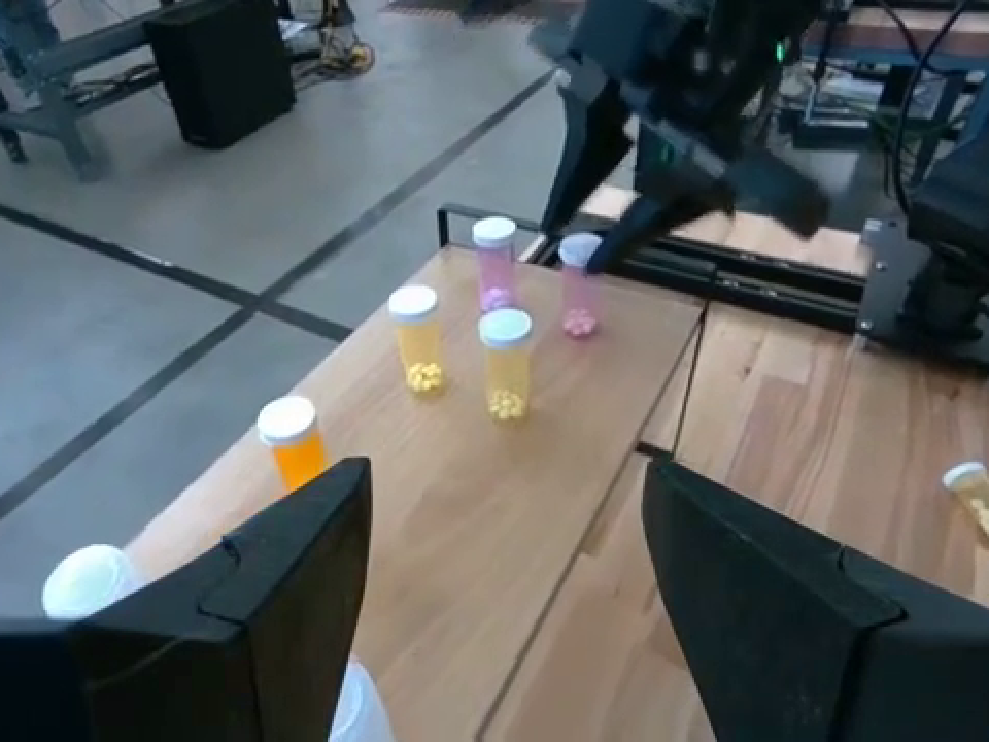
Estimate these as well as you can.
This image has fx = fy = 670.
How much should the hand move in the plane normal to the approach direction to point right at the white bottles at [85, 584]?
Left: 0.151 m, down: 0.102 m.
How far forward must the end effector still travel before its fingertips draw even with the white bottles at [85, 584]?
0.110 m.
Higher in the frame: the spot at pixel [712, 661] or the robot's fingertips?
The robot's fingertips.
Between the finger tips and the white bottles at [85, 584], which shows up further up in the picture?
The finger tips.
